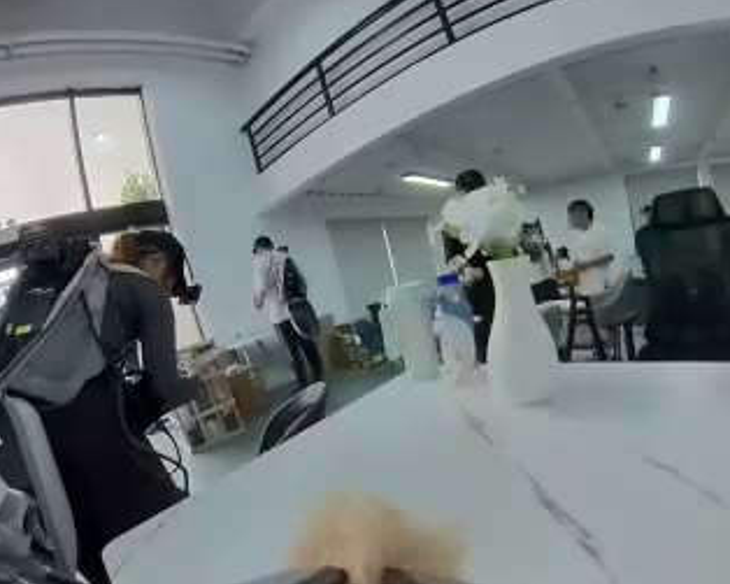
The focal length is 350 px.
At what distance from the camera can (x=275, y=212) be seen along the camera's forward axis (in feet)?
16.44

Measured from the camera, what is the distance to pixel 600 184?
16.321 ft

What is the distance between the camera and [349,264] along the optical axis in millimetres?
5572

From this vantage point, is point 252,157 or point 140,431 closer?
point 140,431

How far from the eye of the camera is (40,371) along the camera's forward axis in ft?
1.55

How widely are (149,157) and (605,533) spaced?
18.087ft

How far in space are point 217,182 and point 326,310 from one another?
231.3cm

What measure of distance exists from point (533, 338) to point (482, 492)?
0.24m

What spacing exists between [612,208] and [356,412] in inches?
235.13

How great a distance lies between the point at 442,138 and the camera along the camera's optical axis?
434.8 cm

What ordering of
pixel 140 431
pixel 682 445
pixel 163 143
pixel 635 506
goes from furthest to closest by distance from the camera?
pixel 163 143 > pixel 140 431 > pixel 682 445 > pixel 635 506

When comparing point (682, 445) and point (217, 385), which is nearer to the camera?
point (682, 445)

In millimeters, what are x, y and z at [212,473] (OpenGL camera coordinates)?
(-1248, -1391, -2398)

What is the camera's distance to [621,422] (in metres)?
0.33

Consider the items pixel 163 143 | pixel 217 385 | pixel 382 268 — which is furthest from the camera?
pixel 382 268

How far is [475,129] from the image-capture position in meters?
4.12

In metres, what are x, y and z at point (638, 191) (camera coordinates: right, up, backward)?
(4.055, 1.746, -4.671)

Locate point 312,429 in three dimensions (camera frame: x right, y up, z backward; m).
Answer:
(-0.090, -0.228, -0.554)

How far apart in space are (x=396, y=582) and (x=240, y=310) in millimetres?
4621

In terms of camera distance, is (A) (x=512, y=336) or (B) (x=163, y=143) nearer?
(A) (x=512, y=336)

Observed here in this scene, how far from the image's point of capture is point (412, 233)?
6301 millimetres

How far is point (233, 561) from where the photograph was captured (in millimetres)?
246

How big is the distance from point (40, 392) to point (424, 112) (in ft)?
11.78
